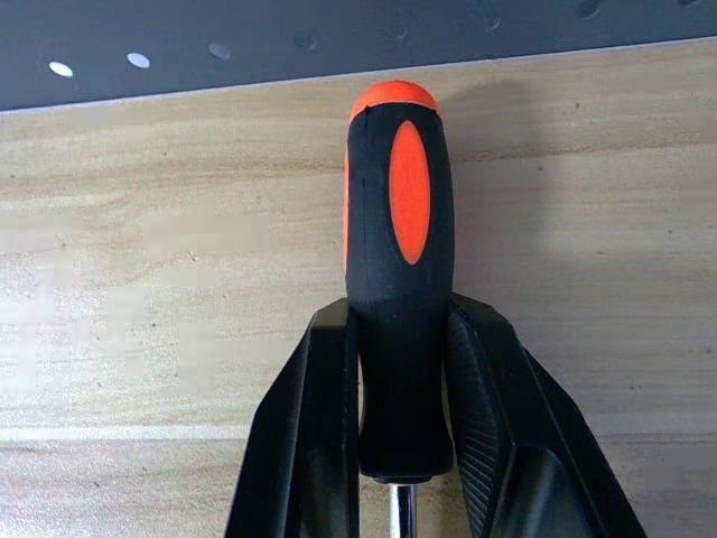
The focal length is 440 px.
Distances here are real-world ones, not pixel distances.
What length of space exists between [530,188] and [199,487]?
0.117 metres

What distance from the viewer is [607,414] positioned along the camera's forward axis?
0.102 metres

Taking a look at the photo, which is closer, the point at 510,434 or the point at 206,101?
the point at 510,434

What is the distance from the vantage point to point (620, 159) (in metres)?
0.117

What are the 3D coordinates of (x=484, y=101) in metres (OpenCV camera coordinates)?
(0.037, -0.049, 0.126)

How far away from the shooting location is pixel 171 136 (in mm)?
140

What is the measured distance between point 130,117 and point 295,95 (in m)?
0.057

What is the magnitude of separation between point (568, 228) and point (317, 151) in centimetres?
7.3

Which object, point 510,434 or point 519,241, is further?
point 519,241

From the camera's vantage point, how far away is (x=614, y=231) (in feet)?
0.368

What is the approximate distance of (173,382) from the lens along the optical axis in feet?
0.391

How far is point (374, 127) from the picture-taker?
0.309 feet

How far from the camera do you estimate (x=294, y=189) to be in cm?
12.8

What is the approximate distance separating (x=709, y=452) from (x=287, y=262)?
0.111 m

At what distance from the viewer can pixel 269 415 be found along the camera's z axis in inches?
2.61

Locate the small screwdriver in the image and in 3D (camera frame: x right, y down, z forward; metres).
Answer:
(392, 168), at (0.007, -0.021, 0.090)

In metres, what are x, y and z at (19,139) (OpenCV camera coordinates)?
(-0.117, -0.045, 0.151)

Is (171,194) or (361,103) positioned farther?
(171,194)
